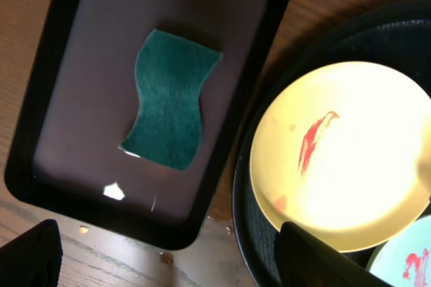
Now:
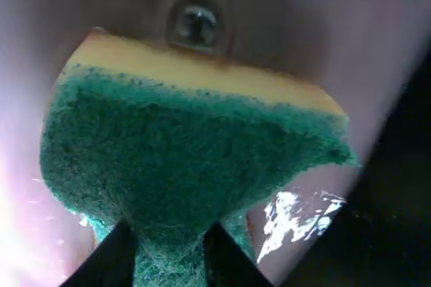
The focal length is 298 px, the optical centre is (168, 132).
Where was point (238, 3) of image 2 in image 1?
[197, 29]
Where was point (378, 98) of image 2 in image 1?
[241, 62]
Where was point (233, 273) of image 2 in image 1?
on the gripper
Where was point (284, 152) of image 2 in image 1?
[205, 57]
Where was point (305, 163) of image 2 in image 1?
[211, 61]
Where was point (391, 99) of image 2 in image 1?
[245, 63]
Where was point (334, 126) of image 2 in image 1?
[218, 53]
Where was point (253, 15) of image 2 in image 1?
[201, 33]
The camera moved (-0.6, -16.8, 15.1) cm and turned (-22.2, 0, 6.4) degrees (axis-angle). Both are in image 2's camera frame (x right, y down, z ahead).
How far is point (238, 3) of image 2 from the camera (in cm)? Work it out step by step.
Same point in image 1: (197, 29)
Lens distortion: small
With the camera's turn undone = (197, 29) rotated by (22.2, 0, -6.4) degrees = (182, -133)
Parallax in y = -133 - 3 = -136 px
Pixels from centre = -133 - 132 = -265 px
Depth = (focal length × move down - pixels from centre × move ahead) / parallax = (298 × (-16.8) - (-265) × 15.1) / (-136) = (-5006.4 - (-4001.5)) / (-136) = -1004.9 / (-136) = 7.4 cm
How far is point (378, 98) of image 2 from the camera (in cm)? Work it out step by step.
Same point in image 1: (241, 62)
Lens distortion: small
With the camera's turn undone = (241, 62) rotated by (22.2, 0, -6.4) degrees = (238, -90)
Parallax in y = -90 - 98 = -188 px
Pixels from centre = -90 - 132 = -222 px
Depth = (focal length × move down - pixels from centre × move ahead) / parallax = (298 × (-16.8) - (-222) × 15.1) / (-188) = (-5006.4 - (-3352.2)) / (-188) = -1654.2 / (-188) = 8.8 cm
